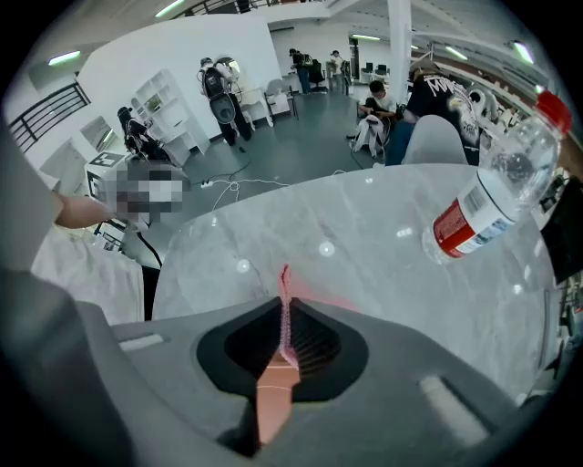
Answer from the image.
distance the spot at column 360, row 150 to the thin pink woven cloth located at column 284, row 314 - 1.865 m
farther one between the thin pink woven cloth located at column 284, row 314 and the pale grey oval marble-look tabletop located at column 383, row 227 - the pale grey oval marble-look tabletop
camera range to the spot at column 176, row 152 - 2.152 m
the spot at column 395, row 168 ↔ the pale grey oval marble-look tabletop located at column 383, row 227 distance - 0.162 m
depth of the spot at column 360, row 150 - 1.408 m
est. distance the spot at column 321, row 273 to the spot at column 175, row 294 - 0.269 m
